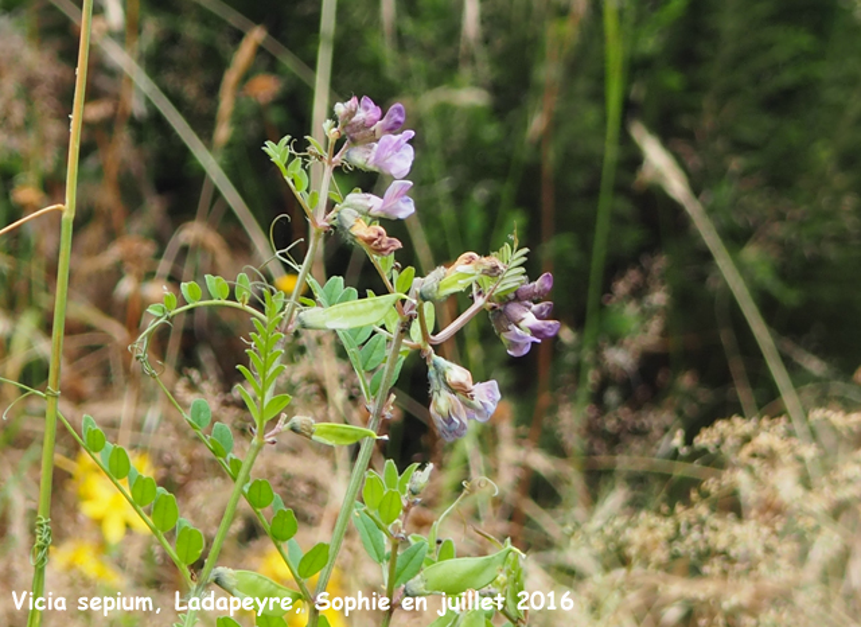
Q1. The purple pea flower cluster at 378,159 — how long is it?
[A] 1.4 in
[B] 0.3 in
[C] 0.7 in
[D] 3.0 in
A1. [A]

